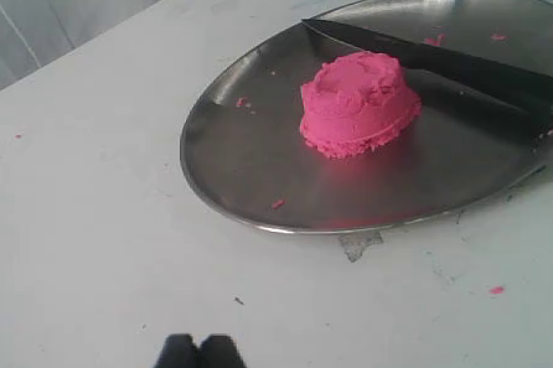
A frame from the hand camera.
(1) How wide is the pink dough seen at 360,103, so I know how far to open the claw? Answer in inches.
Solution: Around 2.8 inches across.
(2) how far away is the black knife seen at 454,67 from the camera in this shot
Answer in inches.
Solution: The camera is 14.5 inches from the black knife seen at 454,67.
